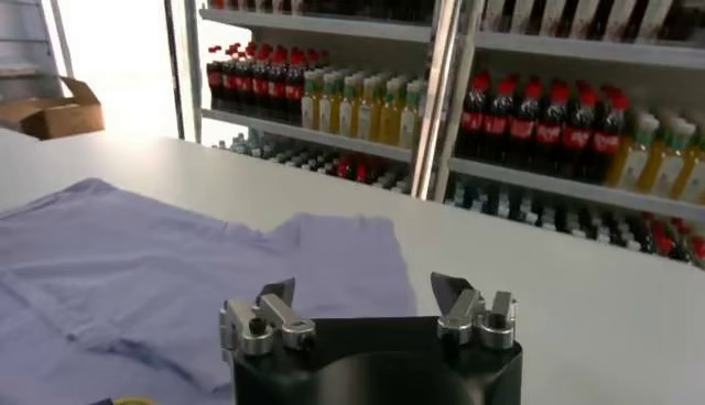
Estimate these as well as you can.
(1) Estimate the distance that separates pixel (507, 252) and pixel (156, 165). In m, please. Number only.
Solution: 0.63
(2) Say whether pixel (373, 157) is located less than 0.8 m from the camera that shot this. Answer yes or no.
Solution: No
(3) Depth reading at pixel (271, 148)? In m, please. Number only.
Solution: 1.50
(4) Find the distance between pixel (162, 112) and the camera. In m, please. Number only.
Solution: 2.46
